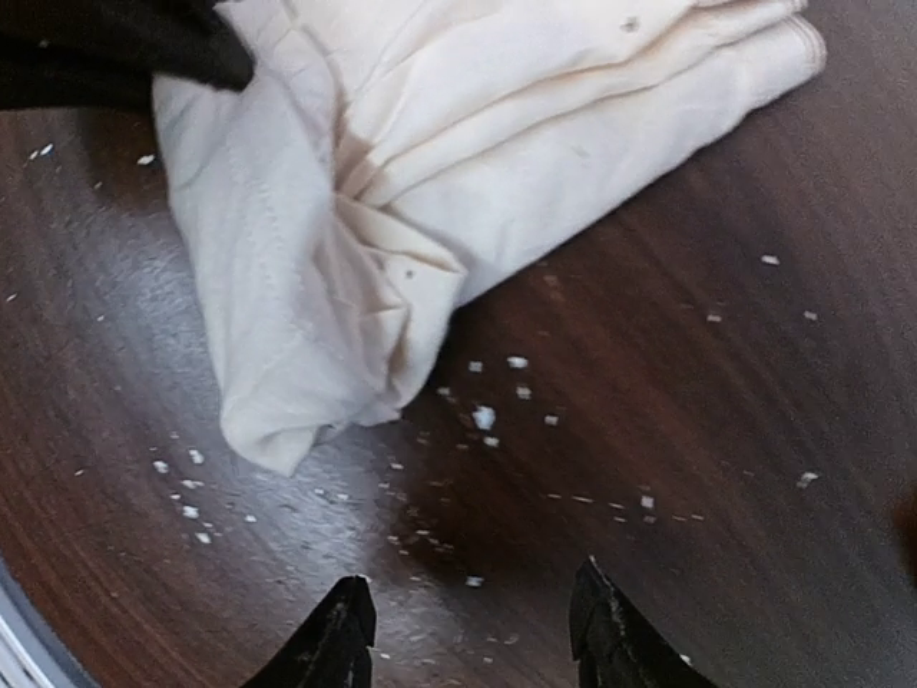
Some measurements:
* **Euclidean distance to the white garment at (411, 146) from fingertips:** 10 cm
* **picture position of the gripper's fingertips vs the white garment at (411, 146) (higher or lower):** lower
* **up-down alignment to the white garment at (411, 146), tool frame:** 9 cm up
